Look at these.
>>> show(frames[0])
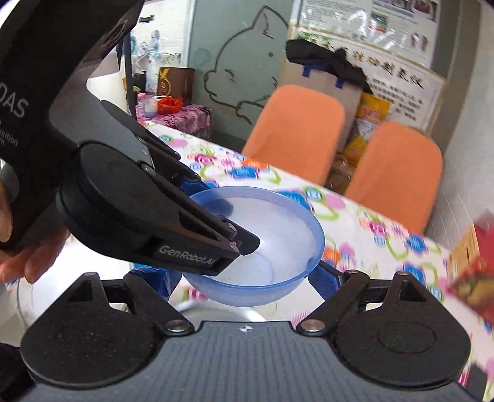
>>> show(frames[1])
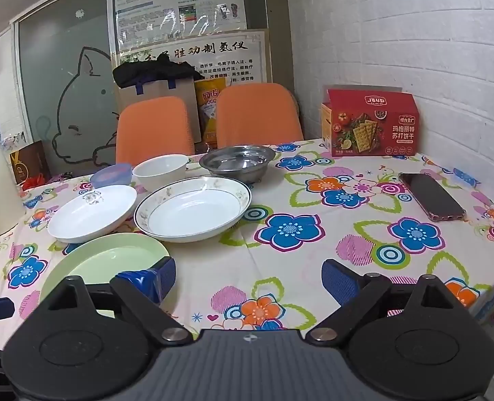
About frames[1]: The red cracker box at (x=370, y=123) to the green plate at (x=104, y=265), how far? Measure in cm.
My estimate is 57.6 centimeters.
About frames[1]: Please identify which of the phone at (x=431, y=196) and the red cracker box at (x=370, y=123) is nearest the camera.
Looks like the phone.
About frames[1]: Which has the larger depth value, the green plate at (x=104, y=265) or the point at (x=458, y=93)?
The point at (x=458, y=93) is the more distant one.
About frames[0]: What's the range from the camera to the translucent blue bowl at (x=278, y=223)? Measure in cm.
Maybe 17.0 centimeters.
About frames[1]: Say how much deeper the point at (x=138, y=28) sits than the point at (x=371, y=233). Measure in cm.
About 85.3 centimeters.
